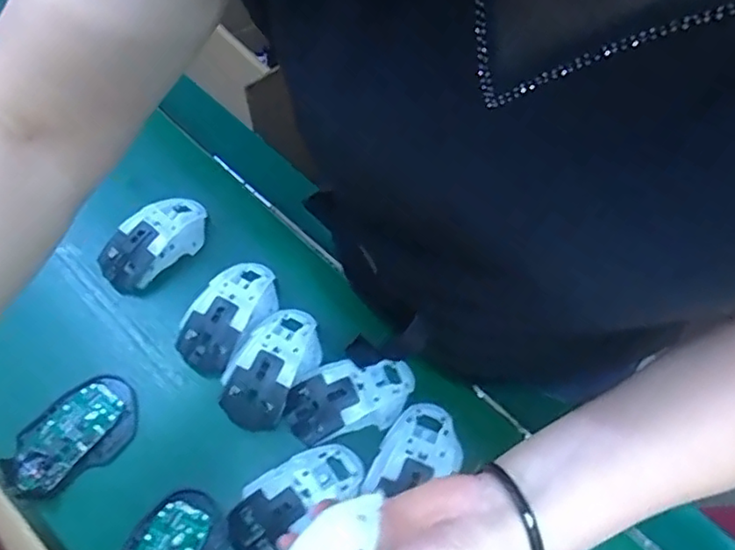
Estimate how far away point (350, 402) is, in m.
0.52
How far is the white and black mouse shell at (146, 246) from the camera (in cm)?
60.6
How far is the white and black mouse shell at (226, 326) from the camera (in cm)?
57.0
